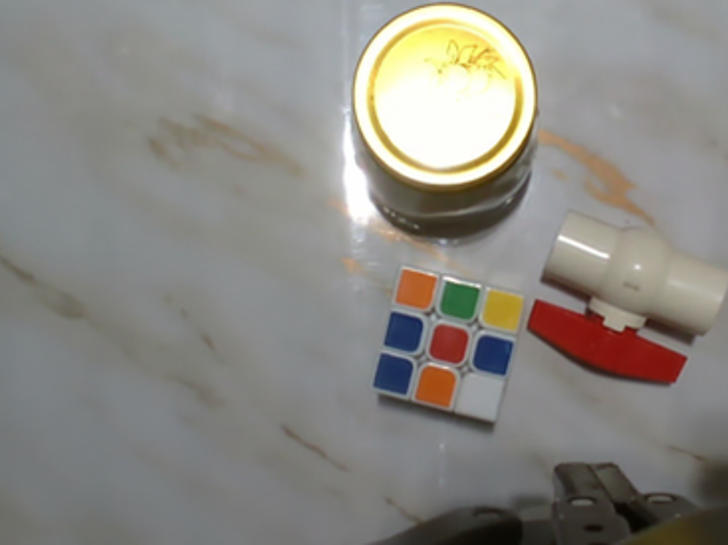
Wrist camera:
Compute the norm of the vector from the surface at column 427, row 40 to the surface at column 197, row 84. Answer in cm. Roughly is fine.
about 14 cm
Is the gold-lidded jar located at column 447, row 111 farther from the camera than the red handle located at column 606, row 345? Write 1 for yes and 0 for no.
0
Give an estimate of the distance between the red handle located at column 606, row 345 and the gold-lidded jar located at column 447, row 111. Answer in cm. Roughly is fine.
about 14 cm
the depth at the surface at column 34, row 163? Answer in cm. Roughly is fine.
about 44 cm
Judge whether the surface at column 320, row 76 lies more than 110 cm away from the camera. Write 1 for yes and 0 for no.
0
